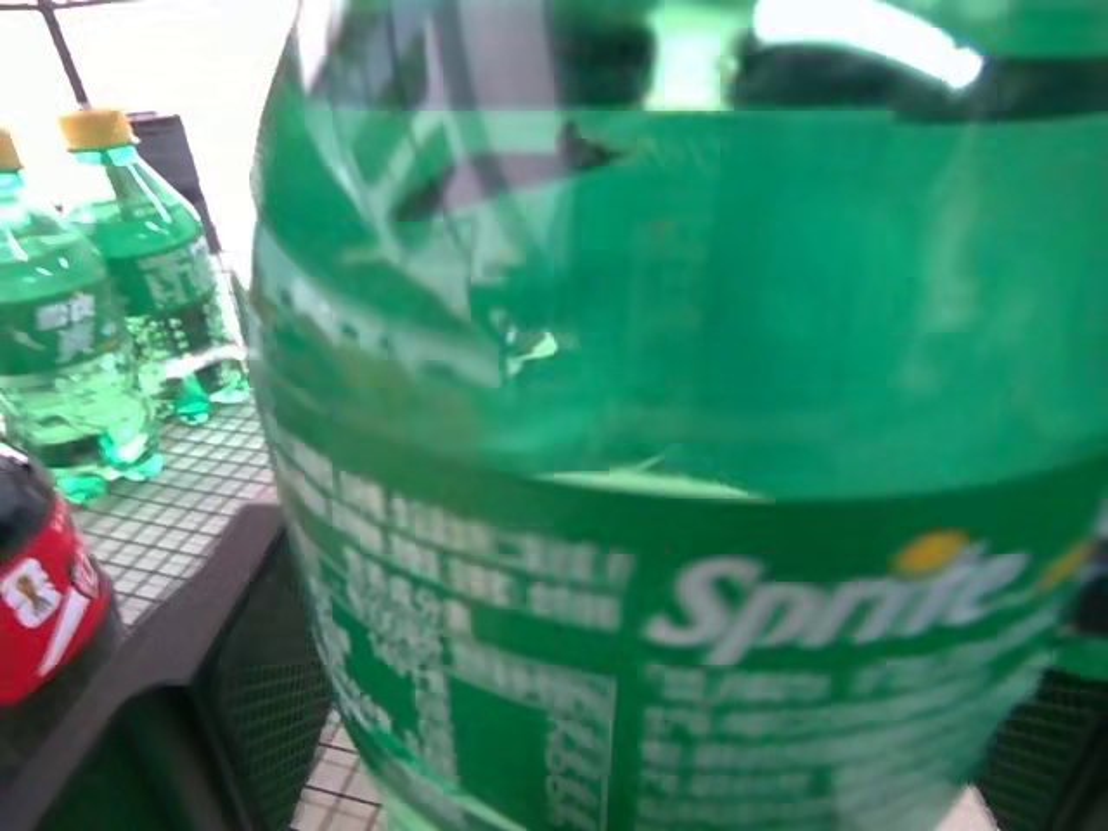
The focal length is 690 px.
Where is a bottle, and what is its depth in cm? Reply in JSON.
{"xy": [148, 232], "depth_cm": 31.8}
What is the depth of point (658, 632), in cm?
4.6
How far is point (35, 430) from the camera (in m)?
0.286
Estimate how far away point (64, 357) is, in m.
0.279
